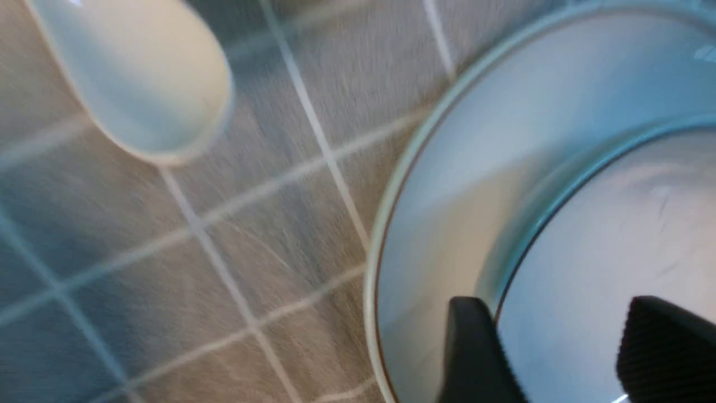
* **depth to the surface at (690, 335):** 98 mm
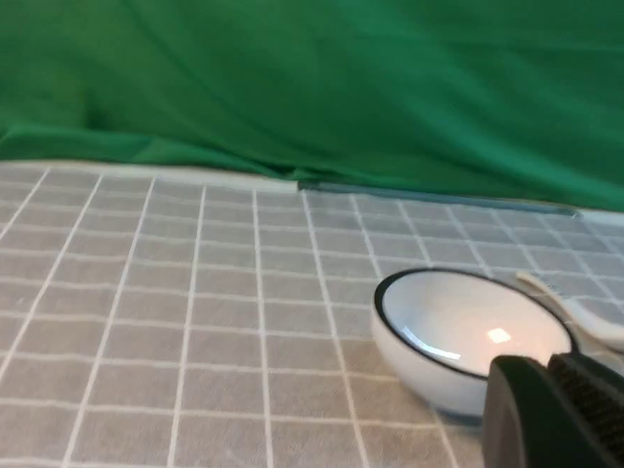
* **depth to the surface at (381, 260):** 520 mm
